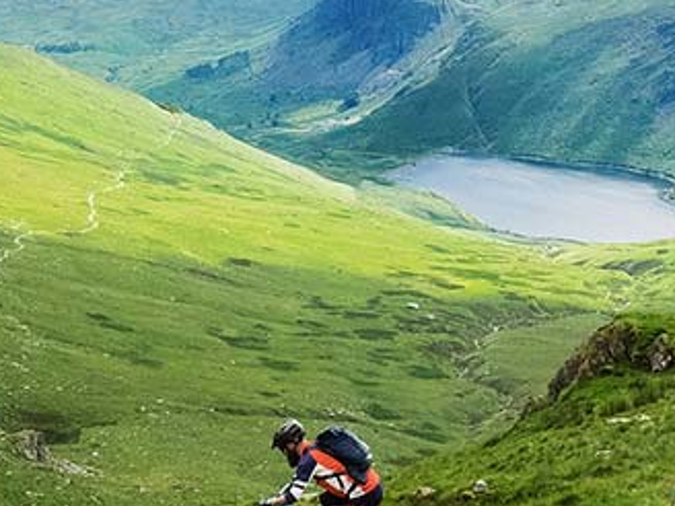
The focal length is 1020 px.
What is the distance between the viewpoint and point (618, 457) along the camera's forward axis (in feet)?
108

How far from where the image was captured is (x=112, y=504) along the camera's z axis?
66.7 metres

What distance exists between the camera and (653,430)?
3617cm

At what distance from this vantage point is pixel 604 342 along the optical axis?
5225cm

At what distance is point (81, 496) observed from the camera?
66.3m

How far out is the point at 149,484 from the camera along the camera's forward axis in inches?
2928
